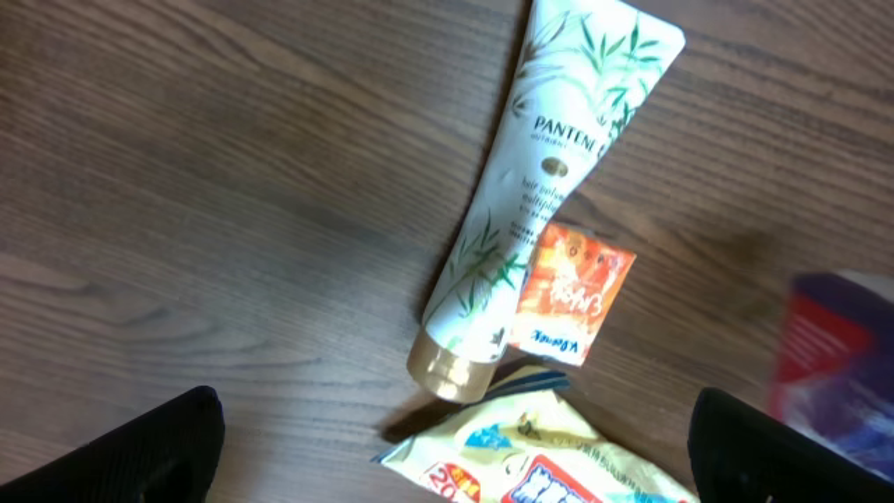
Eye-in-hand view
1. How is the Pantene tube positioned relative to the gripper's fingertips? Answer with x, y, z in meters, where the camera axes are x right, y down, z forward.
[0.070, -0.126, 0.110]
